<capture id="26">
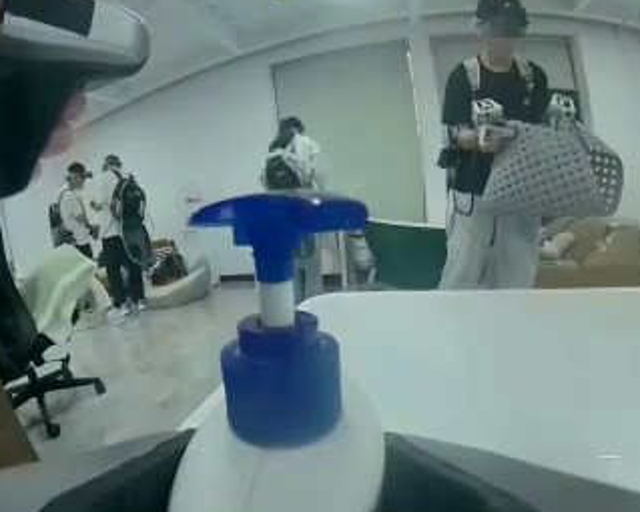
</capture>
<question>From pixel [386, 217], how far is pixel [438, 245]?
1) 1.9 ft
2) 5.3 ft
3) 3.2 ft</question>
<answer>3</answer>
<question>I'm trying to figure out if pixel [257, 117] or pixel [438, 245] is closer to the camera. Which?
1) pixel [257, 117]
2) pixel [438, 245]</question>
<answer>2</answer>
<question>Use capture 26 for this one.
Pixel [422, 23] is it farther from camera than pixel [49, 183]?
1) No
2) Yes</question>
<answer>1</answer>
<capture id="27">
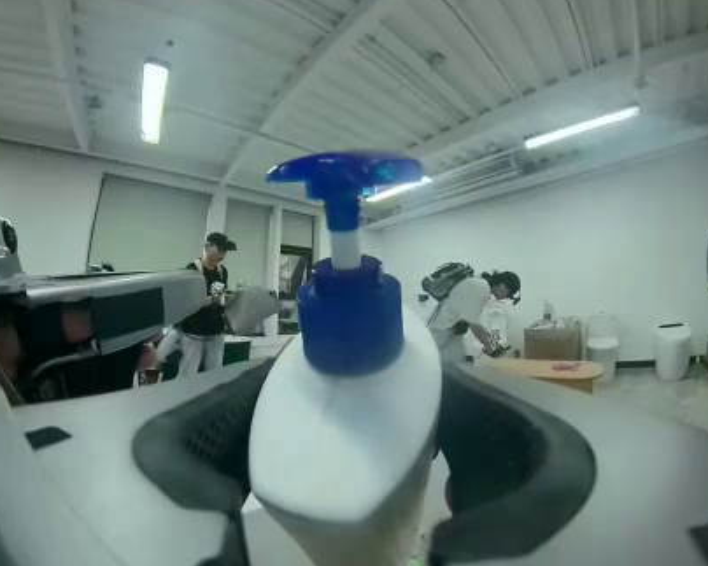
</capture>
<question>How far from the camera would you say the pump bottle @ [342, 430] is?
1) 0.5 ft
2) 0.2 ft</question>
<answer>2</answer>
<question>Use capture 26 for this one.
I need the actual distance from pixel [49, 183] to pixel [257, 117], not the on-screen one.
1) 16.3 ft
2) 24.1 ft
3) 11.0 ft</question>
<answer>3</answer>
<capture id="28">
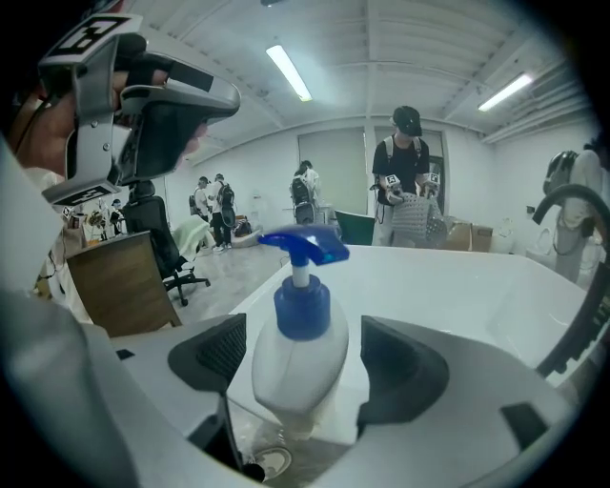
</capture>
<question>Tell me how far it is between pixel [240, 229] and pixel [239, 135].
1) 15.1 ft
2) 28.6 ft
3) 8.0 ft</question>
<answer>3</answer>
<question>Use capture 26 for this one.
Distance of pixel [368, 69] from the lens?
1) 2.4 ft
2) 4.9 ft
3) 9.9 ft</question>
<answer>3</answer>
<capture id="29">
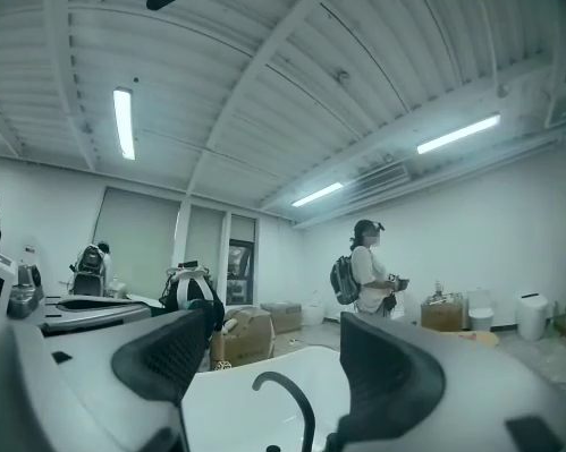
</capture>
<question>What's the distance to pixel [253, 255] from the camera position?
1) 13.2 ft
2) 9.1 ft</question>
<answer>1</answer>
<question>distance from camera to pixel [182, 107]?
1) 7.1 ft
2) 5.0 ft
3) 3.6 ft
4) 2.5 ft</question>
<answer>2</answer>
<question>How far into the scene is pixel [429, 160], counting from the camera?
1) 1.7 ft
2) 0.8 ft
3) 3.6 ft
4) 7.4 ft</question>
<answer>4</answer>
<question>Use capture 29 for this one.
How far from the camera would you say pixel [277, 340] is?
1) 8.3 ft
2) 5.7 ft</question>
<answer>1</answer>
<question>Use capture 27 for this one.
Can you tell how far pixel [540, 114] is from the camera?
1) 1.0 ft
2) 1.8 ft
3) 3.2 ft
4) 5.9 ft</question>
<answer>4</answer>
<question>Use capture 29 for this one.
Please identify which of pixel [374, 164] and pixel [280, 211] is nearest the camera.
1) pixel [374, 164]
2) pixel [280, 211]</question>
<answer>1</answer>
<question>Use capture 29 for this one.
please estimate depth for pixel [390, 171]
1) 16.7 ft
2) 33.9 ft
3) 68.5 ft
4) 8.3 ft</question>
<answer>4</answer>
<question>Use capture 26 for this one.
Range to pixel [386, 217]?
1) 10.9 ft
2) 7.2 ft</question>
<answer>1</answer>
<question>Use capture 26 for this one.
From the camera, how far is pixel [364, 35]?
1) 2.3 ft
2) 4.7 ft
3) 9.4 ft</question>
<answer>3</answer>
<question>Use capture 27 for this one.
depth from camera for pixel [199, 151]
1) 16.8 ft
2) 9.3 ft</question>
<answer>2</answer>
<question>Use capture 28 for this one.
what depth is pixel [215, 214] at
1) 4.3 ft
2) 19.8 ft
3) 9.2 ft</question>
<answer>3</answer>
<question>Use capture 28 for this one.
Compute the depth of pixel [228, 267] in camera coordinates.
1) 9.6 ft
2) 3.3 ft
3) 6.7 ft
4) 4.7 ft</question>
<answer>3</answer>
